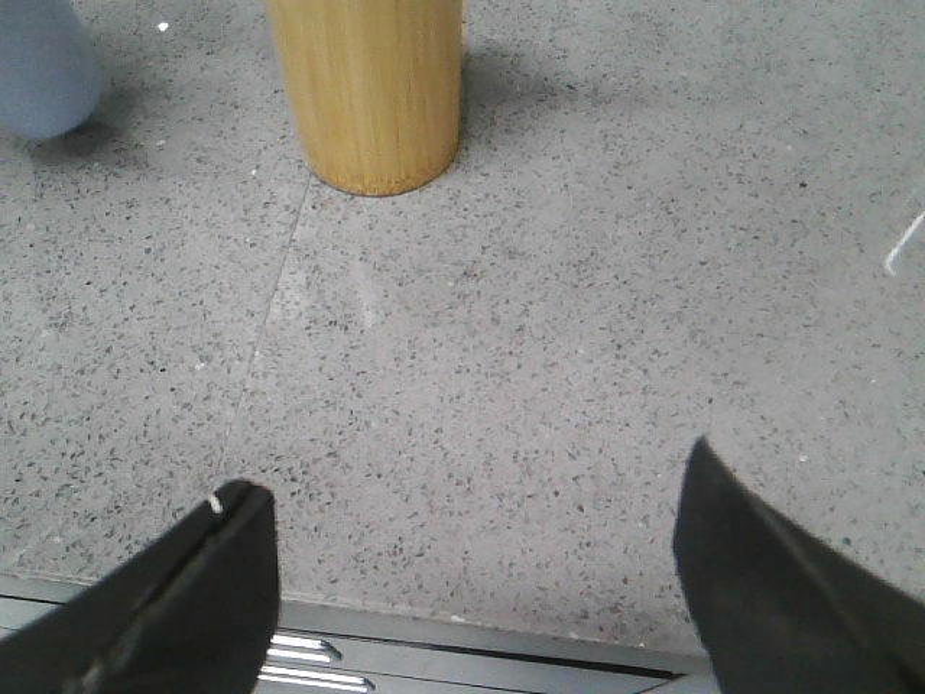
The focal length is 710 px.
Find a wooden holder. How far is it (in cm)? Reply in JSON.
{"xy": [370, 65], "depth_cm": 27.6}
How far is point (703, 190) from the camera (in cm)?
34.5
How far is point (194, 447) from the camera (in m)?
0.276
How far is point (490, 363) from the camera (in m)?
0.295
